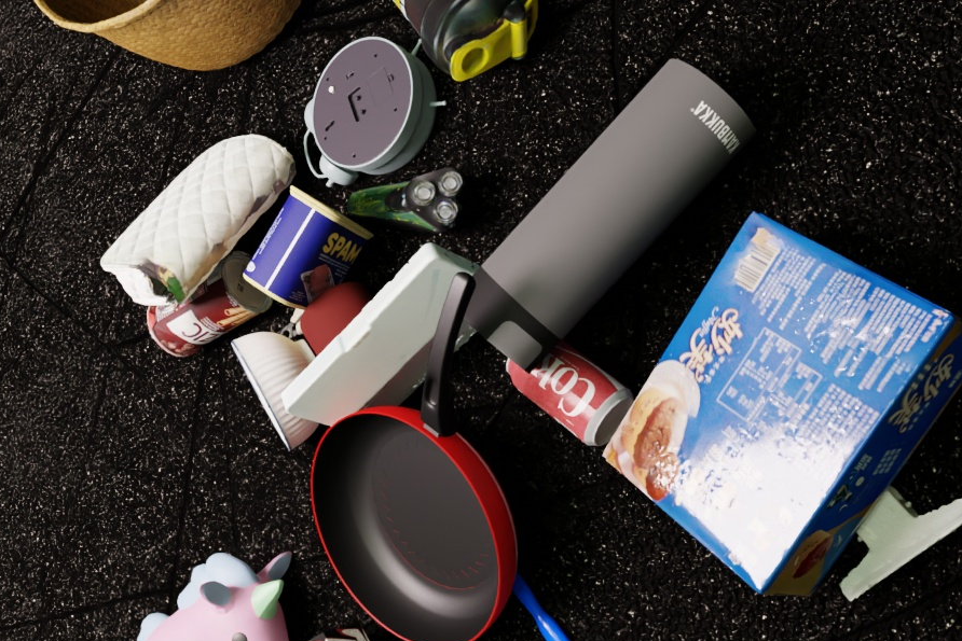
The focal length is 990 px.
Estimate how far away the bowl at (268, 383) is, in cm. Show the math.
Opposite edges: (248, 333), (304, 442)
Real size across the line of sight: about 11.7 cm
Apparent size = sqrt((304 - 248)^2 + (442 - 333)^2) = 123 px
Distance = focal length * real size / apparent size = 990 * 11.7 / 123 = 94.2 cm
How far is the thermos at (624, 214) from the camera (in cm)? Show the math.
Opposite edges: (721, 87), (488, 338)
Real size across the line of sight: about 25.3 cm
Apparent size = sqrt((721 - 488)^2 + (338 - 87)^2) = 342 px
Distance = focal length * real size / apparent size = 990 * 25.3 / 342 = 73.2 cm
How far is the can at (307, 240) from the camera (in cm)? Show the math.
Opposite edges: (332, 208), (277, 302)
Real size across the line of sight: about 10.0 cm
Apparent size = sqrt((332 - 277)^2 + (302 - 208)^2) = 109 px
Distance = focal length * real size / apparent size = 990 * 10.0 / 109 = 90.8 cm
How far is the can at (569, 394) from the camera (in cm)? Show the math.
Opposite edges: (508, 360), (609, 440)
Real size across the line of sight: about 10.1 cm
Apparent size = sqrt((609 - 508)^2 + (440 - 360)^2) = 129 px
Distance = focal length * real size / apparent size = 990 * 10.1 / 129 = 77.5 cm
